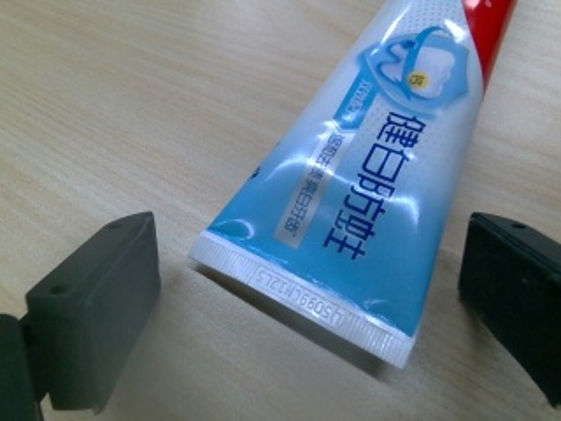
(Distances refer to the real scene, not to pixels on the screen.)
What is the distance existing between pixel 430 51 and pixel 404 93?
1.6 cm

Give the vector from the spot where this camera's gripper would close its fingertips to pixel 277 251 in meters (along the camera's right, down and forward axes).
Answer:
(-0.008, 0.004, -0.016)

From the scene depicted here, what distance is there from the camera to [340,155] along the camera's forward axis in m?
0.101

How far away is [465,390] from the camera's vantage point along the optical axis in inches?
3.64

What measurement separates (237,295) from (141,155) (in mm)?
58

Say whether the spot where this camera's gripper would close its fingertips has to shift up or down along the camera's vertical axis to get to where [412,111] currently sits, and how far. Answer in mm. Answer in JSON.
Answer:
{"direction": "up", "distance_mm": 33}

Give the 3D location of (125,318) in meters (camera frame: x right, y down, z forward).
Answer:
(-0.029, 0.020, 0.072)

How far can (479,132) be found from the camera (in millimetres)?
131

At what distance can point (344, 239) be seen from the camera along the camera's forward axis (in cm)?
9.5

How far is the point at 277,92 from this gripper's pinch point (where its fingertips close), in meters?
0.056

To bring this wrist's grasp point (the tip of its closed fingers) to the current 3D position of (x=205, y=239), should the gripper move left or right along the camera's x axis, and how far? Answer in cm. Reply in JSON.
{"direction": "left", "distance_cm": 2.7}

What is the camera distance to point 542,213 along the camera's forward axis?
0.116 m

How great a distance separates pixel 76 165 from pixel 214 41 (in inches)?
2.85

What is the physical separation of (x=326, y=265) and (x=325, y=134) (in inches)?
1.40

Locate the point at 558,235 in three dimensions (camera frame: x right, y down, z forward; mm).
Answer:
(82, 7, 113)

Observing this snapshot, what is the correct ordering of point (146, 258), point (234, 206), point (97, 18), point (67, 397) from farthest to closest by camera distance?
point (97, 18)
point (234, 206)
point (146, 258)
point (67, 397)

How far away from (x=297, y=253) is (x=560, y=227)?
82mm

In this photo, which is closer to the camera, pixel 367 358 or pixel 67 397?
pixel 67 397

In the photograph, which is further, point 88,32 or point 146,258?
point 88,32

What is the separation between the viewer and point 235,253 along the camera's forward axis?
9.8 centimetres

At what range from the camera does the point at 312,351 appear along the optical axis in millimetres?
96

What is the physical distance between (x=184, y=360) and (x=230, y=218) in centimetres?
3.7

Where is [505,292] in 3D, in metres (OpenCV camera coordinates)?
(0.045, 0.016, 0.076)

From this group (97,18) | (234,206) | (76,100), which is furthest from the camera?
(97,18)

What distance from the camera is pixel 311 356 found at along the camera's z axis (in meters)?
0.095

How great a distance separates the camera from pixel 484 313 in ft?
0.296
